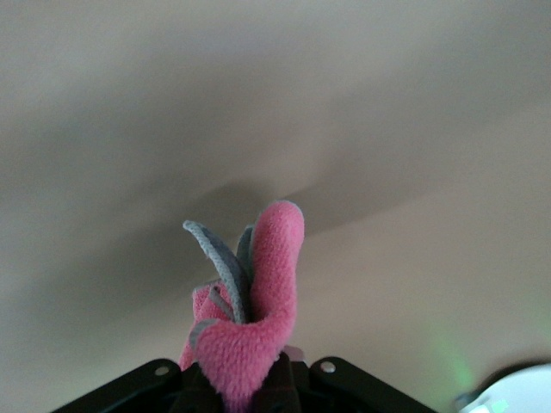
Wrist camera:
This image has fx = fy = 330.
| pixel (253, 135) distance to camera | 25.9 cm |
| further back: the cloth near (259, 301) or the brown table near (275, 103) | the brown table |
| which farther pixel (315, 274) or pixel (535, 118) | pixel (315, 274) |
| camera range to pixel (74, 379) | 42.3 cm |
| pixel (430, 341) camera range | 40.8 cm |
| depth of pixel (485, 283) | 35.7 cm |
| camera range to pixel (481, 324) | 39.5 cm |
